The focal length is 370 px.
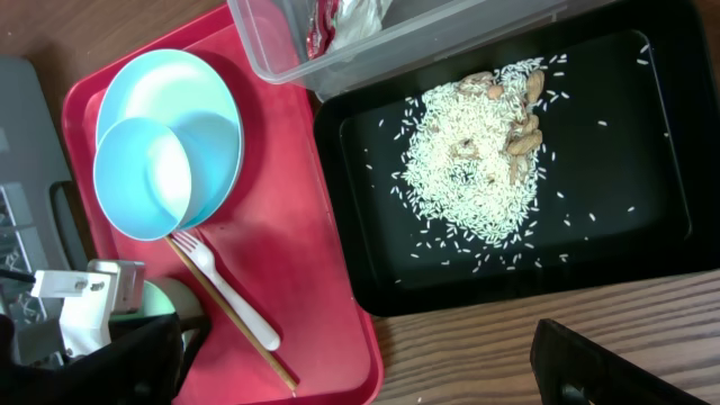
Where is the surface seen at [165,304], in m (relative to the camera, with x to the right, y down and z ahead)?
(-0.182, 0.098, 0.346)

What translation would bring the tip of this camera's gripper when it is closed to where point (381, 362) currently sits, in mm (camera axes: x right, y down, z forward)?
(23, 111, 235)

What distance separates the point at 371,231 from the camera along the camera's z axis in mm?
336

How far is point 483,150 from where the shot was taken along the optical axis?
0.296 meters

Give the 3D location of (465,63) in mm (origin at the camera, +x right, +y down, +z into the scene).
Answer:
(84, -107, 281)

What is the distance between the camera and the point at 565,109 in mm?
284

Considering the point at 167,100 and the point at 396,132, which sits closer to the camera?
the point at 396,132

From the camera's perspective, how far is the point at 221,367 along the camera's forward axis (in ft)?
1.303

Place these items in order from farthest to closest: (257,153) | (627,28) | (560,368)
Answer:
(257,153), (627,28), (560,368)

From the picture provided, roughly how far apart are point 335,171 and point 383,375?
0.189 m

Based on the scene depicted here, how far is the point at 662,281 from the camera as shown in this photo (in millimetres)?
277

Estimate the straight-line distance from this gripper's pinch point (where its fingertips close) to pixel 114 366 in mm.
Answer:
53

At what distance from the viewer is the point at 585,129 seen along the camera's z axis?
0.281 m

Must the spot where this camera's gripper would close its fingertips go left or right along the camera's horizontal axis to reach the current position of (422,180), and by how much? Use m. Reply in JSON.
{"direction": "right", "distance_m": 0.058}

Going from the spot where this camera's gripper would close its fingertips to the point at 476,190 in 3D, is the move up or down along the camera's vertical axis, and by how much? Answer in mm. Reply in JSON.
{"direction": "up", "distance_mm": 44}

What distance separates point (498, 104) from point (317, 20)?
160 mm

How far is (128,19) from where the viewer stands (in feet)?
1.311

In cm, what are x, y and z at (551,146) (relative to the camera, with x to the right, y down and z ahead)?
(15.5, -4.4, 28.9)

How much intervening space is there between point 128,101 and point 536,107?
40.5 cm

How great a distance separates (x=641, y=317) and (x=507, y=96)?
203 millimetres

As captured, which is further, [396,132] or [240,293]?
[240,293]

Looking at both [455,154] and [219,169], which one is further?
[219,169]

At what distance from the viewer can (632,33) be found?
268 mm

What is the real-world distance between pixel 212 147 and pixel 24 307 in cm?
24.8

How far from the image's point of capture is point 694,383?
0.276 m

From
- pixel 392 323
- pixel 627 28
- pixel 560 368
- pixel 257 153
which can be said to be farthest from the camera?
pixel 257 153

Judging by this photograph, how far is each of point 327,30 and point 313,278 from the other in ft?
0.727
